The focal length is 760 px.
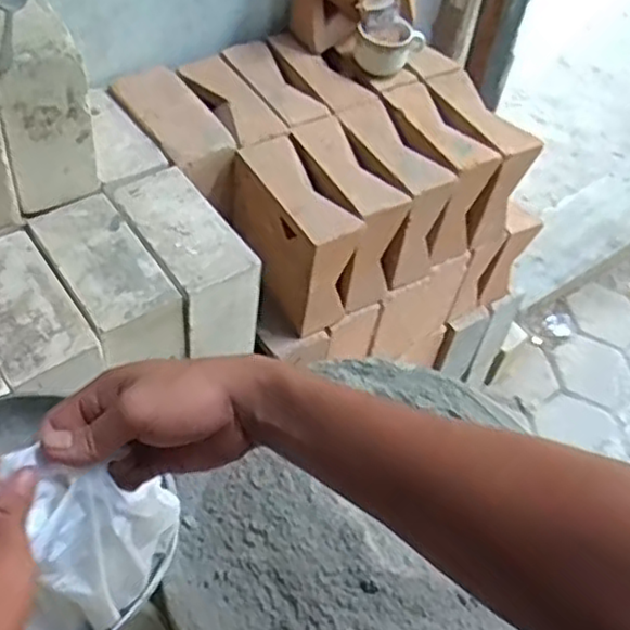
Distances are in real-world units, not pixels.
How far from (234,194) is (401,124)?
0.902ft

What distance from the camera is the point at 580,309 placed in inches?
83.53

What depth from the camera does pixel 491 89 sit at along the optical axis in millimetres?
1592

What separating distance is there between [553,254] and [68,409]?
6.258 ft

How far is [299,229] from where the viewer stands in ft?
3.13

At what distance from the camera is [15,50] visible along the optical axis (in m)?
0.78

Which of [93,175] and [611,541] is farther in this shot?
[93,175]

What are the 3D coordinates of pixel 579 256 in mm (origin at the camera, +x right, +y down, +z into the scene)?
(760, -169, 2206)

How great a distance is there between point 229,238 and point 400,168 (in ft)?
0.91

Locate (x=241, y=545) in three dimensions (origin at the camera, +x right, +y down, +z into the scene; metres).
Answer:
(-0.071, 0.222, 0.733)

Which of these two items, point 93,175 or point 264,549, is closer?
point 264,549

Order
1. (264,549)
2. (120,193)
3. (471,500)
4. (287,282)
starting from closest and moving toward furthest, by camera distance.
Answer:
(471,500), (264,549), (120,193), (287,282)

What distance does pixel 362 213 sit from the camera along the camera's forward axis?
984 mm

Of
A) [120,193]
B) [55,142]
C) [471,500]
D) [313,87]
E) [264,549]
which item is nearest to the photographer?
[471,500]

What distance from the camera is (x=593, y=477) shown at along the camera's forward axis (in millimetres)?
353

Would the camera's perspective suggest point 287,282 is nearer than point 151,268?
No

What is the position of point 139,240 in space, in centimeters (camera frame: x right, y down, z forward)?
(-20.9, -8.9, 89.7)

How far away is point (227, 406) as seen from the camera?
0.45 m

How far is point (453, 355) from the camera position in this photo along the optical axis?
1.52 metres

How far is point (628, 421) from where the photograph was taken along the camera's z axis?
1.92m

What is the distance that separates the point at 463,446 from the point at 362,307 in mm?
753

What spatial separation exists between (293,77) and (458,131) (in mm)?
270

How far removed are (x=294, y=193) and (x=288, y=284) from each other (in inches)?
5.59
